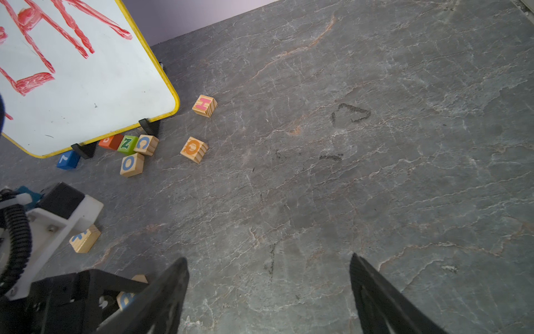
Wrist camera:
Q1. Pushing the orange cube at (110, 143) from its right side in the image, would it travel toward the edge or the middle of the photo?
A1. the edge

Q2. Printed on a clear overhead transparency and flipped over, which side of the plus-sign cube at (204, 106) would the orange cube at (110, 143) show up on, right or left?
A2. right

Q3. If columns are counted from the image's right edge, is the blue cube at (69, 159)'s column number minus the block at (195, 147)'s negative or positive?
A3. positive

